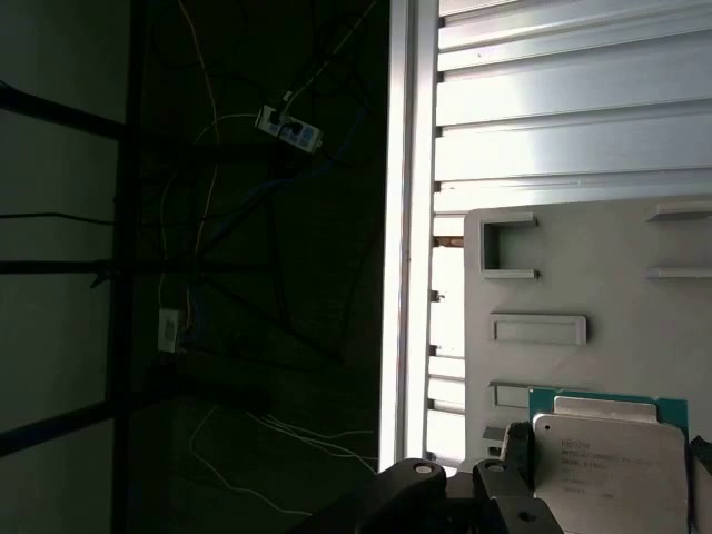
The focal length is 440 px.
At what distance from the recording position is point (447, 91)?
301 mm

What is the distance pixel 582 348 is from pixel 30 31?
1467 millimetres

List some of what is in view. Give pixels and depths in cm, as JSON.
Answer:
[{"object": "grey tray", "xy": [579, 268], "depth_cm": 26.5}, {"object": "cpu", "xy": [607, 462], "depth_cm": 13.3}, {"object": "table", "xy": [555, 121], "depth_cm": 27.6}]

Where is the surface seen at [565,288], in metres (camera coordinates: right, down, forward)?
(0.129, 0.008, 0.267)

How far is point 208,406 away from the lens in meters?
1.370

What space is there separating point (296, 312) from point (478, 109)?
3.270 feet

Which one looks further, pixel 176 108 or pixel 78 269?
pixel 176 108

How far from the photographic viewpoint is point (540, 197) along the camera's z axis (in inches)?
11.03

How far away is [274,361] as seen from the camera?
127.0cm

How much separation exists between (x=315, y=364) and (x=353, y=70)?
31.31 inches

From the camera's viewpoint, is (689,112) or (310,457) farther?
(310,457)

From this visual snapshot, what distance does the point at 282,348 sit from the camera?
1259 mm

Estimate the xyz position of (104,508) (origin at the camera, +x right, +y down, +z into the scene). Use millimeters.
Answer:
(-835, 779, 1456)

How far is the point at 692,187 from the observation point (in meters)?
0.249

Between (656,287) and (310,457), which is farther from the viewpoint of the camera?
(310,457)

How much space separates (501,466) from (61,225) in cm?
145.0

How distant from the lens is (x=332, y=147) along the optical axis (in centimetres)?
119.1

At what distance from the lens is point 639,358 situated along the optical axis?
253 millimetres
